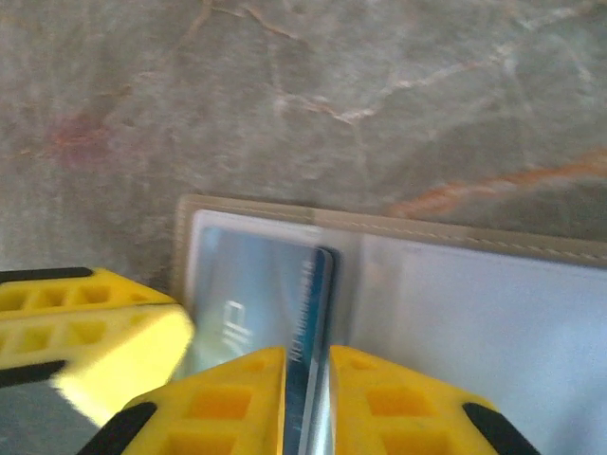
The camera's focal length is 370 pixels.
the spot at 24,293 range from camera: 12 centimetres
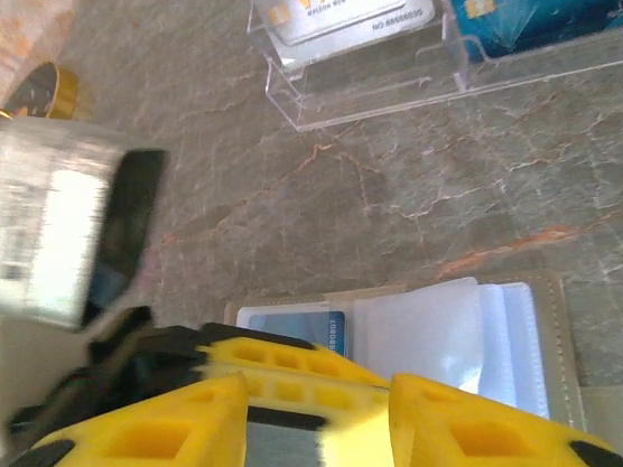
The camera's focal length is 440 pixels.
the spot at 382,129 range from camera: 22 centimetres
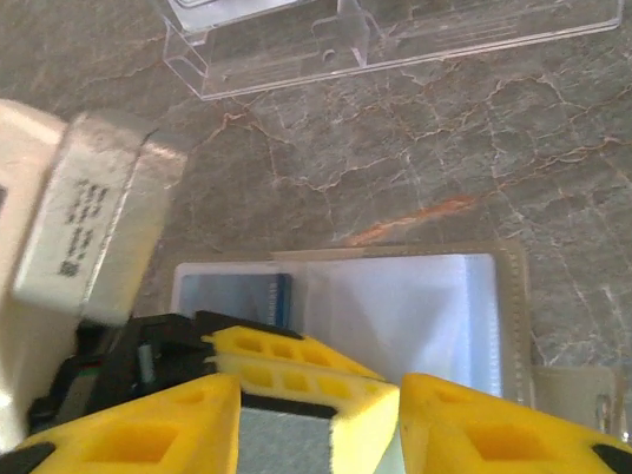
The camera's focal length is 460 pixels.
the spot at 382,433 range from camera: 14 centimetres
